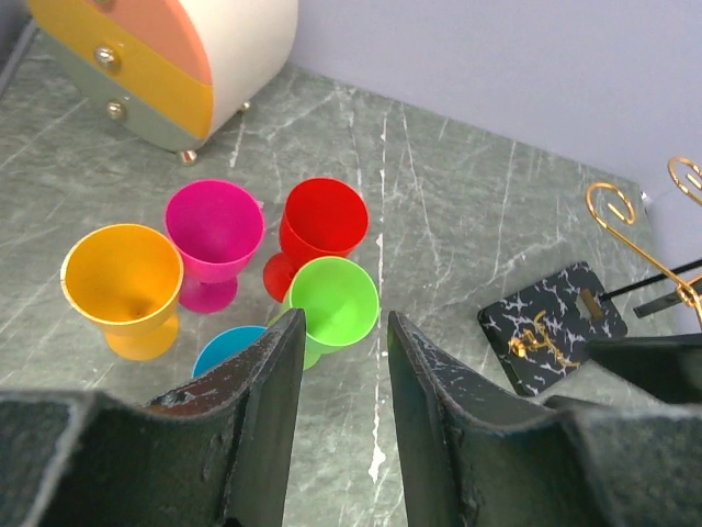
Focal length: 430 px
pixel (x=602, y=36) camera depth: 61.5 cm
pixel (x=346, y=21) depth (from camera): 62.4 cm
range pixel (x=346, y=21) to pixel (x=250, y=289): 41.5 cm
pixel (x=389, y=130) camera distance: 71.7 cm
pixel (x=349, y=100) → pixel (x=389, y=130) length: 8.3 cm
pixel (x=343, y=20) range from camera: 62.4 cm
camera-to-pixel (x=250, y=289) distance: 53.0 cm
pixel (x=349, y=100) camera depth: 71.0 cm
